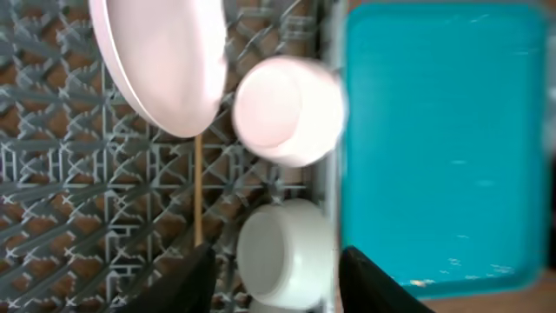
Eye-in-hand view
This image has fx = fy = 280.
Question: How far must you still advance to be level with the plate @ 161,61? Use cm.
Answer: about 18.8 centimetres

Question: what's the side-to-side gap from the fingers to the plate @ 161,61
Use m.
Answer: left by 0.104 metres

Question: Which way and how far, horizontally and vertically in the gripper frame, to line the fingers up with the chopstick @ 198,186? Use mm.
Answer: left by 100 millimetres; down by 114 millimetres

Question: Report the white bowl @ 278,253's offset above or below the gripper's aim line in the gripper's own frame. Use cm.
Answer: down by 12.8 centimetres

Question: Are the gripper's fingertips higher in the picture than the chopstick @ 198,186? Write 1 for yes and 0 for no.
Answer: 0

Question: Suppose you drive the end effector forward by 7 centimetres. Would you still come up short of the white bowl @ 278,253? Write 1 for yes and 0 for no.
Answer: 1

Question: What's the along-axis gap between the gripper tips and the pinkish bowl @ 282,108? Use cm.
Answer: about 18.5 centimetres

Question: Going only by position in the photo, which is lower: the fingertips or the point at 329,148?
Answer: the fingertips

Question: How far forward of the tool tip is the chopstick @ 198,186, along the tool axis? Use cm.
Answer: about 22.7 centimetres

